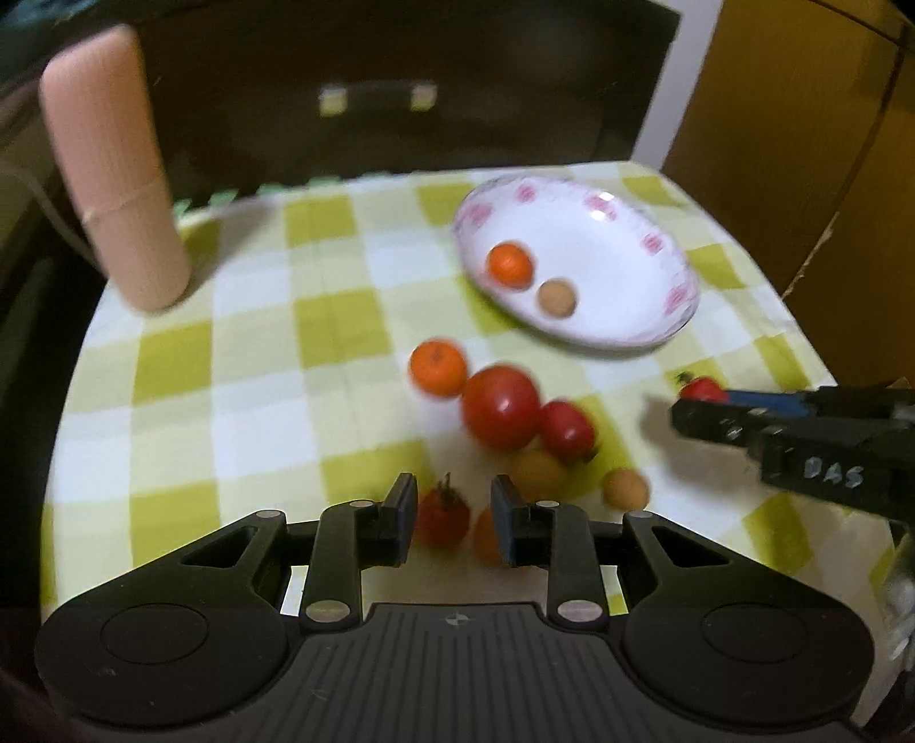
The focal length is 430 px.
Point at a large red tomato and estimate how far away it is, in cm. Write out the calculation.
Pixel: (500, 400)
Edge pixels: (500, 364), (500, 450)
Apparent size = 450 - 364 = 86 px
True size ≈ 4.2 cm
Distance from the camera = focal length · true size / apparent size = 430 · 4.2 / 86 = 21.0 cm
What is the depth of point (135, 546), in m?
0.159
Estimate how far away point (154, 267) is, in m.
0.211
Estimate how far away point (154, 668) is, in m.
0.039
